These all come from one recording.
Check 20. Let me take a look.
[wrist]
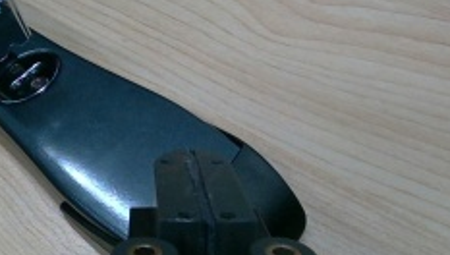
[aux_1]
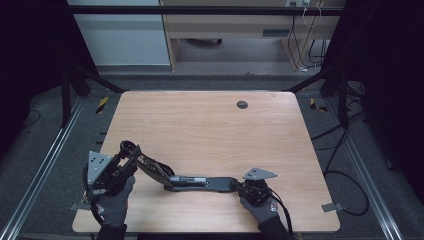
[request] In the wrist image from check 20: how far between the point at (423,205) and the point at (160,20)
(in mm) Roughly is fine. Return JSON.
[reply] {"answer_mm": 125}
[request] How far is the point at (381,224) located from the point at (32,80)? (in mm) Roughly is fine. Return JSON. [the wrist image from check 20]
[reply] {"answer_mm": 123}
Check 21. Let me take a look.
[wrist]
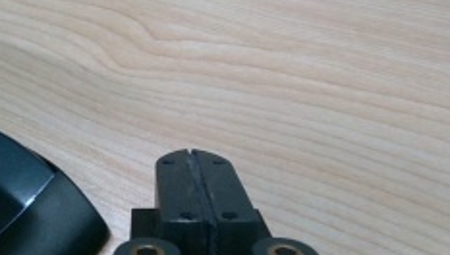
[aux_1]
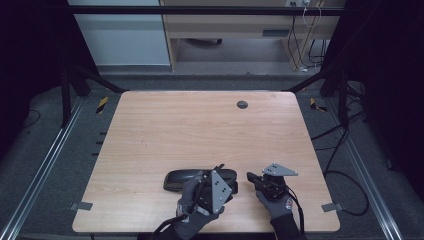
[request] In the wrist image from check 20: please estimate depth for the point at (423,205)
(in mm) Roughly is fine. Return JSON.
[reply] {"answer_mm": 129}
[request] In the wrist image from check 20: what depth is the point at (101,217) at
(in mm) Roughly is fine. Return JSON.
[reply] {"answer_mm": 95}
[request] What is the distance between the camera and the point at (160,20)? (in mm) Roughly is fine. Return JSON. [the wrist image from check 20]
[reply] {"answer_mm": 188}
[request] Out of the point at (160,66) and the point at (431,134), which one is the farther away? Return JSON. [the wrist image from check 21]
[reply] {"answer": "point at (160,66)"}
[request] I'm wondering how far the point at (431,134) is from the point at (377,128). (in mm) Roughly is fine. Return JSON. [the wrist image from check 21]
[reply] {"answer_mm": 18}
